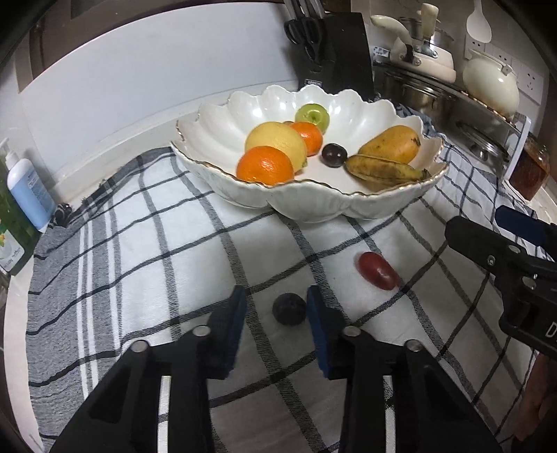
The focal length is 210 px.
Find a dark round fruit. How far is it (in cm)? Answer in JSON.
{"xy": [289, 308], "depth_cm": 12.3}
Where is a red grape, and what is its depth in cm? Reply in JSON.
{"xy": [378, 270], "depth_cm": 13.3}
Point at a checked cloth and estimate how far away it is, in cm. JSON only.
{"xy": [173, 251], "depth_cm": 16.8}
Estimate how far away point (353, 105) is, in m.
0.266
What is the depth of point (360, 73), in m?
0.293
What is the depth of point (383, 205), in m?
0.123
